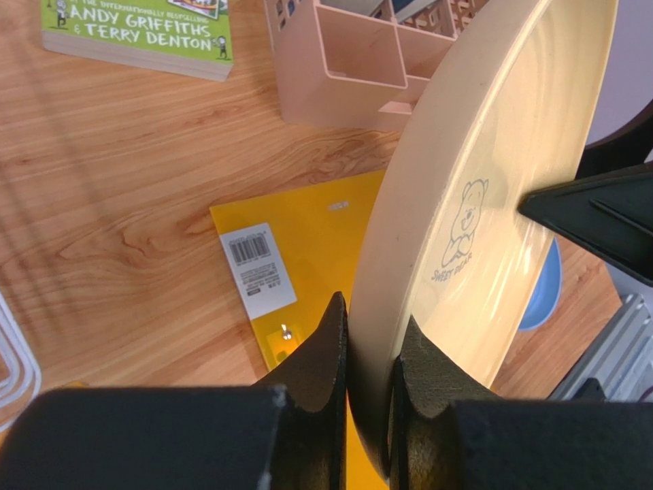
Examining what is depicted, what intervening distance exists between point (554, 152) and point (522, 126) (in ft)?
0.134

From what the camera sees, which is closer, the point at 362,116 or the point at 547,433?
the point at 547,433

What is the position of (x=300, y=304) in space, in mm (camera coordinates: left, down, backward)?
(20, 51, -379)

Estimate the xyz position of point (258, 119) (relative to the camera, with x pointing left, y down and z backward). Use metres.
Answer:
(0.061, -0.114, -0.411)

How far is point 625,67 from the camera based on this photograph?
581 millimetres

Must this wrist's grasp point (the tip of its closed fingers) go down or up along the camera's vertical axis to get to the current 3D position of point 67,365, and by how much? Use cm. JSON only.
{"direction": "down", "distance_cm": 5.9}

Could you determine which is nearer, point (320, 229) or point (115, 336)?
point (115, 336)

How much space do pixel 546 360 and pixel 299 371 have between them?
548mm

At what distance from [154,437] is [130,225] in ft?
1.115

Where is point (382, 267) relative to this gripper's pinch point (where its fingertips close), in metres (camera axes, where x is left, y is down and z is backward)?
(0.003, -0.015, 0.051)

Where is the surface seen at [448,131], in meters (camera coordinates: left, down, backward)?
(-0.025, -0.023, -0.089)

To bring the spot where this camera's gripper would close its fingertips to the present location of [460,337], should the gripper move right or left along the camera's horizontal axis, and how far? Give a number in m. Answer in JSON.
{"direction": "right", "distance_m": 0.048}

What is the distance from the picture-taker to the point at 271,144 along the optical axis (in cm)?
41.3

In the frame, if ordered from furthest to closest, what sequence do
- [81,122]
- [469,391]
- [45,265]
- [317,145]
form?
[317,145] → [81,122] → [45,265] → [469,391]

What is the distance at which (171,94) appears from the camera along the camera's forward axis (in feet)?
1.242

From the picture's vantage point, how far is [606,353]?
598mm

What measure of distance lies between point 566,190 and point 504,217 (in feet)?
0.128

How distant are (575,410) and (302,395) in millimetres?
47

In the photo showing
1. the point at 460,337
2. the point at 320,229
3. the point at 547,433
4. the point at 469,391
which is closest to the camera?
the point at 547,433

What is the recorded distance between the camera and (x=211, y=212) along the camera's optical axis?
356 millimetres

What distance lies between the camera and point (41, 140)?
33.0 centimetres

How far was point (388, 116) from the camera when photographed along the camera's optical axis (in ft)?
1.455

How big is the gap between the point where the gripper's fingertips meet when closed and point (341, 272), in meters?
0.264

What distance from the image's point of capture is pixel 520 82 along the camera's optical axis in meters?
0.163

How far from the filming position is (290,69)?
0.398 metres

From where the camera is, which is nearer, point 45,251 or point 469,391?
point 469,391

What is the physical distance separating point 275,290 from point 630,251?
25.3 cm
